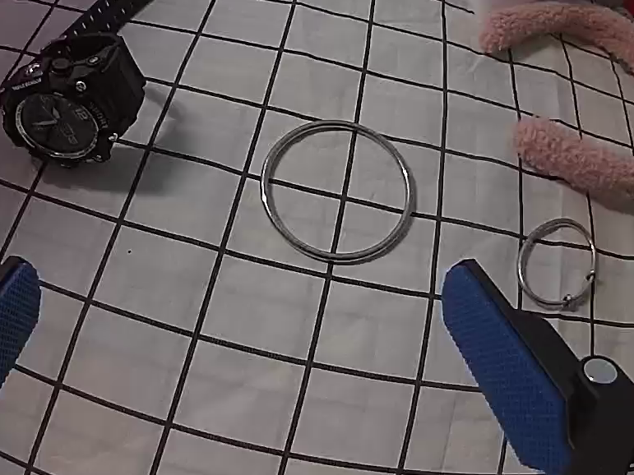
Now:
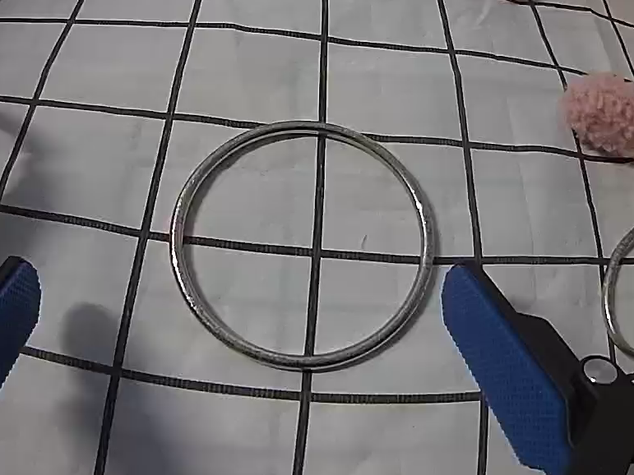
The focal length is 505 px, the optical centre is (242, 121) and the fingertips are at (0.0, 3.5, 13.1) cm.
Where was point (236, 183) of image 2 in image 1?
[301, 152]
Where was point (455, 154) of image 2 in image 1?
[435, 154]
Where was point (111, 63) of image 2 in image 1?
[226, 67]
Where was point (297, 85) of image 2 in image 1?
[343, 98]
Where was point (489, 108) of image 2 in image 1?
[463, 130]
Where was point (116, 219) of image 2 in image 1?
[228, 164]
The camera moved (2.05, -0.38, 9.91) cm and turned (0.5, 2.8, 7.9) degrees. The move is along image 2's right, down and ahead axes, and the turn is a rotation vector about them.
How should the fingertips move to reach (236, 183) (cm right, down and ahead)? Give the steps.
Match in image 1: (301, 152)
Lens distortion: small
Corrected for the turn = (301, 152) rotated by (-0.5, -2.8, -7.9) degrees = (280, 150)
Disparity in x = 280 - 236 = 44 px
Pixels from centre = 280 - 242 = 38 px
Depth = (focal length * move right - pixels from centre * move ahead) / disparity = (505 * 2.05 - 38 * 9.91) / 44 = (1035.25 - 376.58) / 44 = 658.67 / 44 = 15.0 cm
Right of the camera = (x - centre x) * depth / focal length = (236 - 242) * 15.0 / 505 = -0.2 cm
Down from the camera = (y - centre y) * depth / focal length = (183 - 121) * 15.0 / 505 = 1.8 cm
From the fingertips = (right, down, depth) - fingertips = (-0.2, 1.8, 15.0) - (0.0, 3.5, 13.1) = (-0.2, -1.7, 1.9) cm
If I closed now, would that point be between the fingertips? no
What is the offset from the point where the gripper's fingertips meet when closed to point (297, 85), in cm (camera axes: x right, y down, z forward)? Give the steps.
Match in image 1: (343, 98)
Lens distortion: too large to triangulate
Depth by eye: about 16.5 cm
Right of the camera = (x - centre x) * depth / focal length = (297 - 242) * 16.5 / 505 = 1.8 cm
Down from the camera = (y - centre y) * depth / focal length = (85 - 121) * 16.5 / 505 = -1.2 cm
From the fingertips = (right, down, depth) - fingertips = (1.8, -1.2, 16.5) - (0.0, 3.5, 13.1) = (1.8, -4.7, 3.4) cm
If I closed now, would that point be between the fingertips? no
